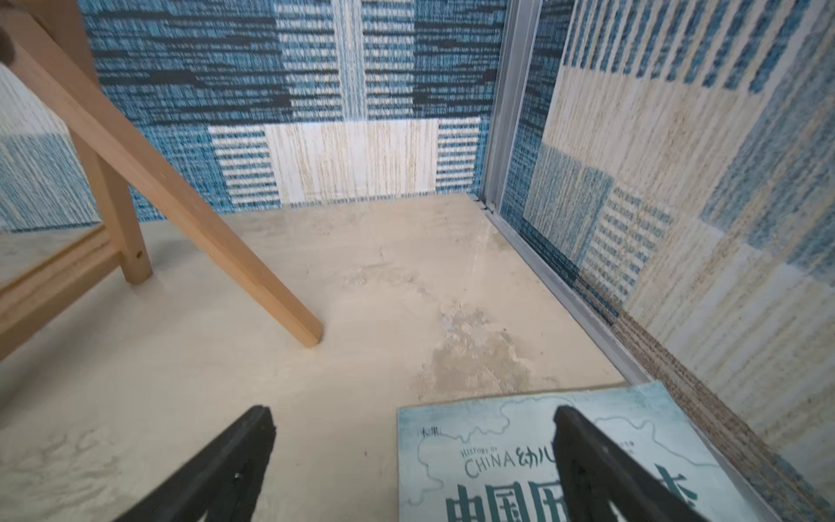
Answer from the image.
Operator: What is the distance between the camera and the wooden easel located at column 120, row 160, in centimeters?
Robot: around 15.6 centimeters
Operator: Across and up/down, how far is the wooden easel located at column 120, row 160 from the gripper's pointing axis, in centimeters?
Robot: left by 15.7 centimeters, up by 6.2 centimeters
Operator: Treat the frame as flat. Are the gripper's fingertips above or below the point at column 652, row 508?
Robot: above
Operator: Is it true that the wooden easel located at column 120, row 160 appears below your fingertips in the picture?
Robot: no
